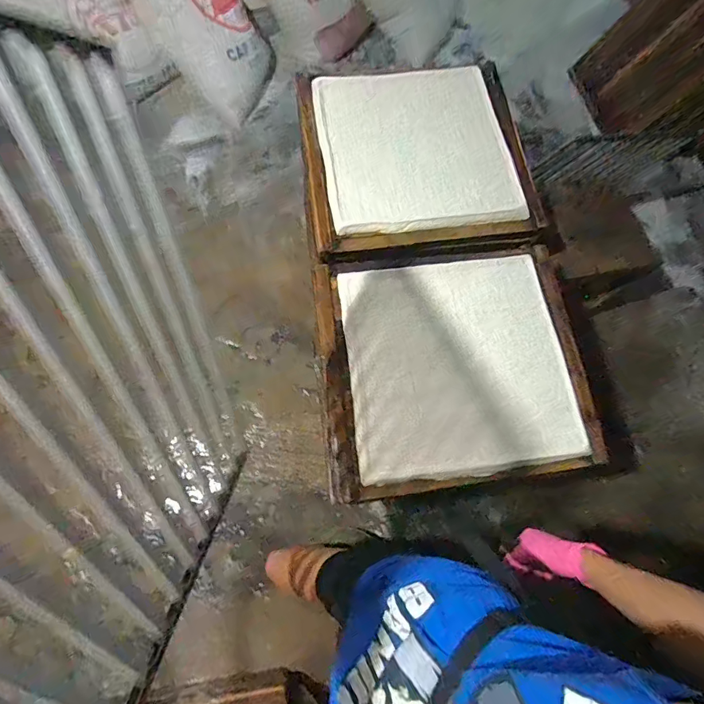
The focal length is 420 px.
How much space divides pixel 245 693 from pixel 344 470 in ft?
2.16

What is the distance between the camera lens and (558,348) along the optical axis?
907 mm

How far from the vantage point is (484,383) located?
87.5cm

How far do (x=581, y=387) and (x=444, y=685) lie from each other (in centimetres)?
71.0

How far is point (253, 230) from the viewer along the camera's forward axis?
157.7cm

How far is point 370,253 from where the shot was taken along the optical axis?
1.00 metres

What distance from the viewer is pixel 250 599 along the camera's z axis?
4.096 feet

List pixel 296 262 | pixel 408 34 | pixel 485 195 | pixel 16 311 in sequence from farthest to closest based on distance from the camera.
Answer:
pixel 408 34 > pixel 296 262 > pixel 485 195 > pixel 16 311

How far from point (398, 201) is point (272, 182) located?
3.215 feet

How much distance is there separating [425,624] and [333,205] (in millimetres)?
862

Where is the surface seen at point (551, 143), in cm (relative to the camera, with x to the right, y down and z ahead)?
(93.2, -97.5, 194.3)

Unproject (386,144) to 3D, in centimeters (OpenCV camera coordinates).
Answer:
(8.9, -52.9, 106.4)

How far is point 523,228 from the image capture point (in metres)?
0.99

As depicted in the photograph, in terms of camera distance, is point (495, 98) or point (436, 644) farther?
point (495, 98)

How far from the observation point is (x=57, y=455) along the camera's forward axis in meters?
0.32

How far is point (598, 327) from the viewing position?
1461mm

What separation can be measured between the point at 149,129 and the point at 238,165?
0.51 meters

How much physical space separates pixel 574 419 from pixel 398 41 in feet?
6.67

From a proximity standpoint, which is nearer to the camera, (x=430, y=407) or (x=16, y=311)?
(x=16, y=311)

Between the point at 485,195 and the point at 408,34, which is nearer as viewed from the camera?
the point at 485,195

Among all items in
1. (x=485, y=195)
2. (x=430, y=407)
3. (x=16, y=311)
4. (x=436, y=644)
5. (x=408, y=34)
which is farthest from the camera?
(x=408, y=34)

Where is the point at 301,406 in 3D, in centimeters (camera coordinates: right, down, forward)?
(-17.4, 18.6, 142.8)

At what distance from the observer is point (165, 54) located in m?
1.75
